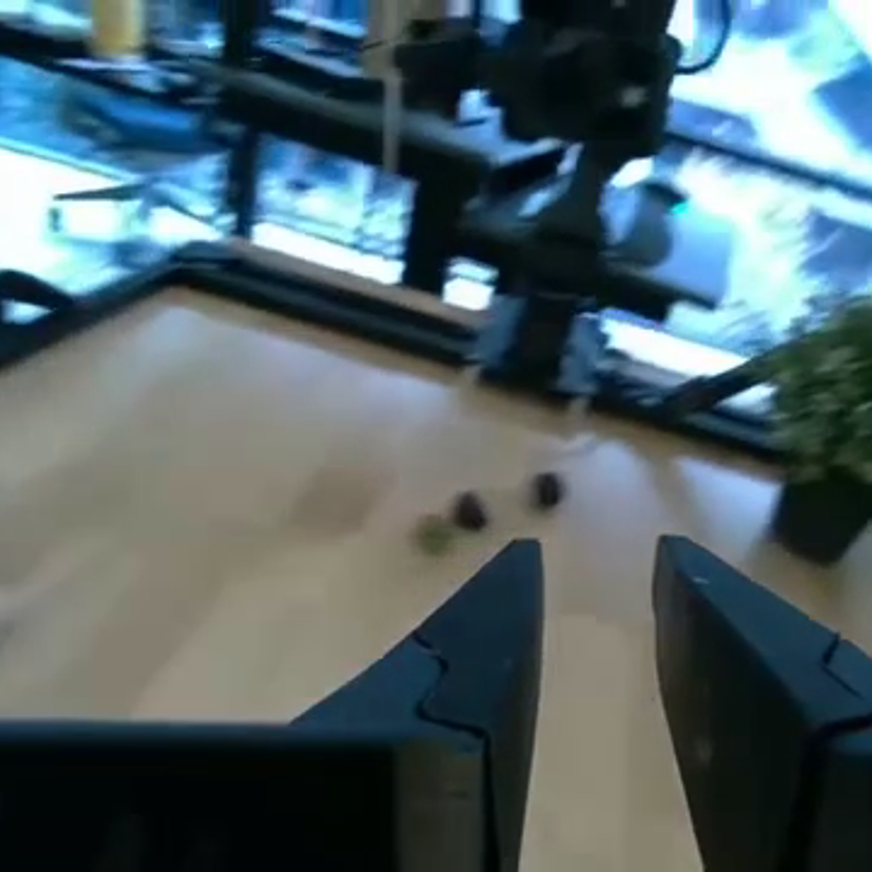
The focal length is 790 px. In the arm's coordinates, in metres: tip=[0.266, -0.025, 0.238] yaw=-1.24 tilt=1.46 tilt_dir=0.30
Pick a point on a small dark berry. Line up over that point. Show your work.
Small dark berry: at (473, 519)
Spot straight below the gripper: below the picture
Offset right in the picture ≈ 0.017 m
Offset up in the picture ≈ 0.375 m
Picture right, in the arm's axes = (cos(yaw), sin(yaw)) = (cos(-1.24), sin(-1.24)) = (0.325, -0.946)
Picture up, in the arm's axes = (-sin(yaw), cos(yaw)) = (0.946, 0.325)
Move = offset right × picture right + offset up × picture up = 0.017 × (0.325, -0.946) + 0.375 × (0.946, 0.325) = (0.360, 0.106) m
New position = tip + move = (0.266, -0.025) + (0.360, 0.106) = (0.626, 0.081) m
Distance to move = √(0.360² + 0.106²) = 0.375 m
Lined up to begin with (within 0.02 m)? 0.375 ≥ 0.02, so no
